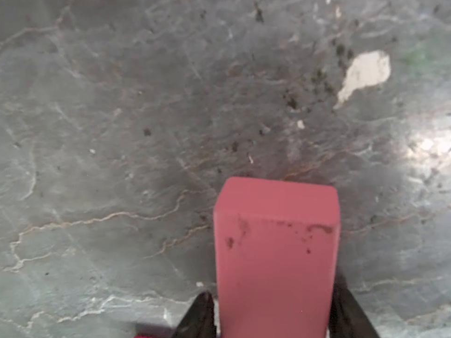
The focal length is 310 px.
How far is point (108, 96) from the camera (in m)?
0.080
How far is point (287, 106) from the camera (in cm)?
7.4
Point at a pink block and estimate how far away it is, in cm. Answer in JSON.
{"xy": [283, 242], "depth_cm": 7.0}
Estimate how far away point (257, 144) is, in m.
0.079
